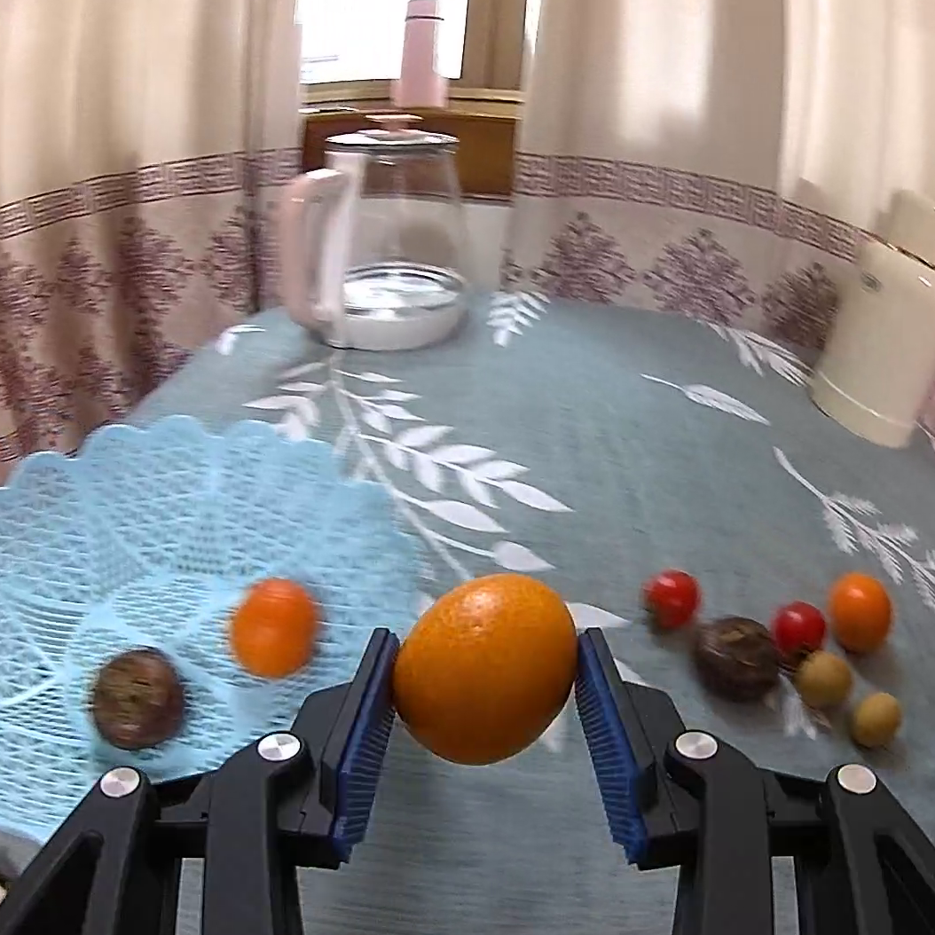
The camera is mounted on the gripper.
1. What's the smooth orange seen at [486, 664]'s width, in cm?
Around 4.1 cm, I'd say.
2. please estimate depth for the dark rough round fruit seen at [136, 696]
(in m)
0.154 m, roughly.
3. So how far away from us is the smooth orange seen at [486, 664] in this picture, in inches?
Estimated at 3.9 in.
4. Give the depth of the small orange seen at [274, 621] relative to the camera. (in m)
The camera is 0.186 m from the small orange seen at [274, 621].
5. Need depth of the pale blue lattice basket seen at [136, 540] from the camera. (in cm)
23.3 cm from the camera.
